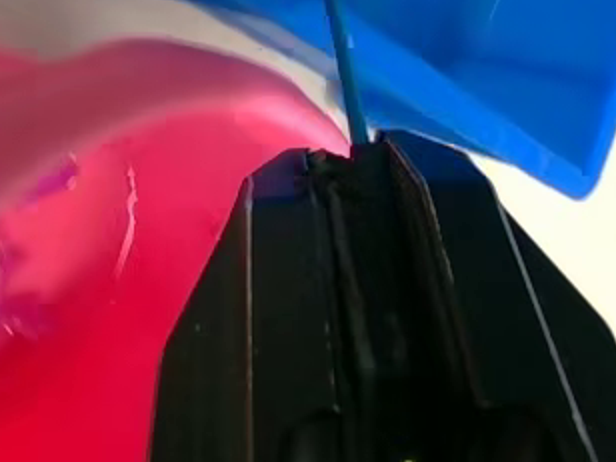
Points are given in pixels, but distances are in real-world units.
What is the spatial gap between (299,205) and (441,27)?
0.740ft

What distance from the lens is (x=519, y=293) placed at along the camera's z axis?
6.4 centimetres

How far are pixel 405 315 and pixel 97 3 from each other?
157mm

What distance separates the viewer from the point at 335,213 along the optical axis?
0.246ft

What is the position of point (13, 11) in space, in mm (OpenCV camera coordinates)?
(-71, -53, 182)

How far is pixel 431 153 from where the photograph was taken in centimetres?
7.9

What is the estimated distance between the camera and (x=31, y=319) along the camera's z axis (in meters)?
0.187

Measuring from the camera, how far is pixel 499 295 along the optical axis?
0.063m

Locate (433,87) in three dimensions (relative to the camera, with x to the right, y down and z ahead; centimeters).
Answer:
(2.7, -3.2, 17.0)

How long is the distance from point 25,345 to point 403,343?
0.144 m

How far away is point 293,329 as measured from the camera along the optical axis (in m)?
0.063

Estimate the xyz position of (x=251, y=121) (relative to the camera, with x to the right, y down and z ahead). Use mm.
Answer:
(-9, -18, 128)

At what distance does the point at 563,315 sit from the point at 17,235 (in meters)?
0.140

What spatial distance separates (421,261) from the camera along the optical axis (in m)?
0.068

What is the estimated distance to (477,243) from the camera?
0.067m

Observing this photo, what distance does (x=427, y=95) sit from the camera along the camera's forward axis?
16.7cm
